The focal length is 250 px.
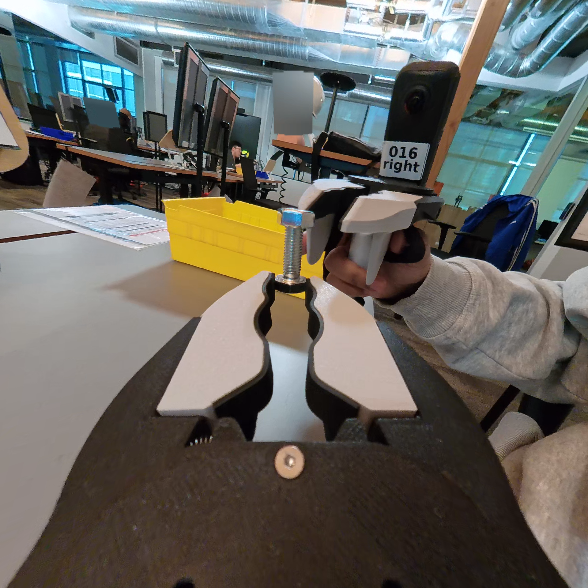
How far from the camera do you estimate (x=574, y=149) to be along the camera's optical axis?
11.761 feet

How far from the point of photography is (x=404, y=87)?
0.616 feet

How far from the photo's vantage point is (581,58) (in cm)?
269.1

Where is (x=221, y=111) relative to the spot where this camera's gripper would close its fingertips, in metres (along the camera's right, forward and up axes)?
(-0.365, 1.100, 0.909)

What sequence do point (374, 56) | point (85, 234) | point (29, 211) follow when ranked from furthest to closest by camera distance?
point (374, 56)
point (29, 211)
point (85, 234)

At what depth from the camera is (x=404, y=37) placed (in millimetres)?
3318

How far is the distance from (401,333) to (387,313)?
13.30 inches

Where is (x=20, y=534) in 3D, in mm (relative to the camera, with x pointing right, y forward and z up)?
(-136, 122, -119)

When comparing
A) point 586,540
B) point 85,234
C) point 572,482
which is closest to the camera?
point 586,540

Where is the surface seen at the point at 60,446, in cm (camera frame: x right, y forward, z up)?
(-15.1, 15.9, -9.8)

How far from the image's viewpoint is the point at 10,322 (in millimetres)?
242

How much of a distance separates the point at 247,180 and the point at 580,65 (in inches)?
154.01

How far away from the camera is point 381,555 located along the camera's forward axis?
1.53 inches

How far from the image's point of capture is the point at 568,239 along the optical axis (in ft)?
2.178

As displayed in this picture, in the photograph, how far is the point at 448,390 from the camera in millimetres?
68

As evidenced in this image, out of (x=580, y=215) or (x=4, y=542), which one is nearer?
(x=4, y=542)

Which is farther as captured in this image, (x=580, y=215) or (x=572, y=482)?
(x=580, y=215)

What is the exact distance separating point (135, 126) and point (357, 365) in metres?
4.949

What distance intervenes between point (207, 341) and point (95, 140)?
365.3 cm

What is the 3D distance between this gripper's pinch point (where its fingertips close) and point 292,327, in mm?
204

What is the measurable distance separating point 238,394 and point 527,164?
7143 millimetres

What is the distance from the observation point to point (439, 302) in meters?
0.256

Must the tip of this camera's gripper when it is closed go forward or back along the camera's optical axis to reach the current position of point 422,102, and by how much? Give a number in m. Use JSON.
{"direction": "forward", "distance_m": 0.044}

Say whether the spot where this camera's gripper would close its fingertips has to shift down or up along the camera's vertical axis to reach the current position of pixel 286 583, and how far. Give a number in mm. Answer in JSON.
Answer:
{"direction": "down", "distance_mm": 52}

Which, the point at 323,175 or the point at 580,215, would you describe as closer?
the point at 580,215

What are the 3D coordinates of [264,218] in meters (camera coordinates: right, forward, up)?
(-0.068, 0.561, 0.172)

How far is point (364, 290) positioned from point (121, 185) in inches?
136.55
